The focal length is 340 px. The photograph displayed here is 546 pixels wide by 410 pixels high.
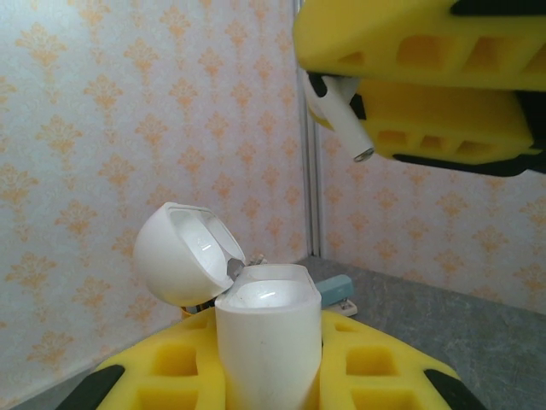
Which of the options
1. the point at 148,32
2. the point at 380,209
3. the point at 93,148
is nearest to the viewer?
the point at 93,148

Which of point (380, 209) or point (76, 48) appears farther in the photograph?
point (380, 209)

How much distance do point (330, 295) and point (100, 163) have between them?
43.3 centimetres

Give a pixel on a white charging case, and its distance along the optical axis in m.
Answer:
(266, 336), 0.057 m

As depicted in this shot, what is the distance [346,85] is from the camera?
8.3 centimetres

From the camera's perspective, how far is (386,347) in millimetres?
67

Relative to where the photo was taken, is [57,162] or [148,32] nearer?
[57,162]

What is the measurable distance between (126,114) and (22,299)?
31.5 cm

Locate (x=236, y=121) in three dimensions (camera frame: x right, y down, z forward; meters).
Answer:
(-0.068, -0.179, 0.714)

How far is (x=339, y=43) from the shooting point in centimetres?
7.1

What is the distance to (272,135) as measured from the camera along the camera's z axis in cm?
79.5

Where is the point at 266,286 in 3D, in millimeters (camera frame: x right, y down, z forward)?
(0, 17, 71)

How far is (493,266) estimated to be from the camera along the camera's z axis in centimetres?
64.3

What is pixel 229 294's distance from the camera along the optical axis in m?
0.07

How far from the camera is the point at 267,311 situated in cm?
5.8

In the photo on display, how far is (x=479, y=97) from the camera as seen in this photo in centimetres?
9.4

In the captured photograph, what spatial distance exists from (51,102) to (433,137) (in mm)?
531

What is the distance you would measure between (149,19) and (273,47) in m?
0.30
